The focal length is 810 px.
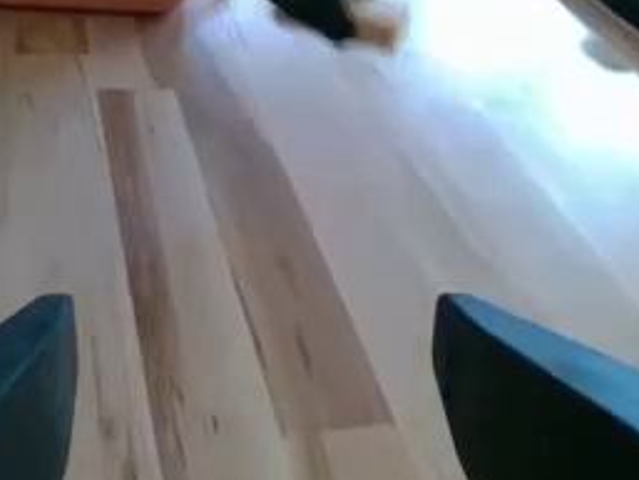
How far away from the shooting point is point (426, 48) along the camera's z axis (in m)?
0.55

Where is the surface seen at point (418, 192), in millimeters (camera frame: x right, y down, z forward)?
(48, -24, 421)

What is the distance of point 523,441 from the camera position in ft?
0.29

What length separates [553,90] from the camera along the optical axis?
53.5 centimetres

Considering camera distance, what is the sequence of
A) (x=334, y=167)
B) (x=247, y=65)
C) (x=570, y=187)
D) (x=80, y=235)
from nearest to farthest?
1. (x=80, y=235)
2. (x=334, y=167)
3. (x=570, y=187)
4. (x=247, y=65)

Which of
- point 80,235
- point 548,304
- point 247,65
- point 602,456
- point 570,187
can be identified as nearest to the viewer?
point 602,456

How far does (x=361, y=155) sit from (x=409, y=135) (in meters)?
0.04

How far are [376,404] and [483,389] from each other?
0.721 ft

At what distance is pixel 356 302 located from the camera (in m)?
0.35

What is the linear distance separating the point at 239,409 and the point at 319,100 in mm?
228

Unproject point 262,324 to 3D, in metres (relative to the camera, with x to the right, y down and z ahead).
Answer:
(-0.024, 0.034, 0.329)

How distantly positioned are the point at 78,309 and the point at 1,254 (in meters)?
0.04

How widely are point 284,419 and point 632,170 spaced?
0.913 feet

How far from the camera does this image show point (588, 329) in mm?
370

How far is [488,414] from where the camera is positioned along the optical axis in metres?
0.10

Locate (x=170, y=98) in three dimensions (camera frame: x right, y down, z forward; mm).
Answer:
(-83, -79, 439)

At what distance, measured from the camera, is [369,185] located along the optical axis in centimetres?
41.6

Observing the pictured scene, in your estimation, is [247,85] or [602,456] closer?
[602,456]

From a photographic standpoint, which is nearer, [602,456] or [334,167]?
[602,456]

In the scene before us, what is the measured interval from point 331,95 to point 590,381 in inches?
15.95

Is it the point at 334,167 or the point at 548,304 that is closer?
the point at 548,304

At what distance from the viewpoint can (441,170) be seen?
439mm

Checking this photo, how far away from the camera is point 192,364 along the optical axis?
0.30 metres
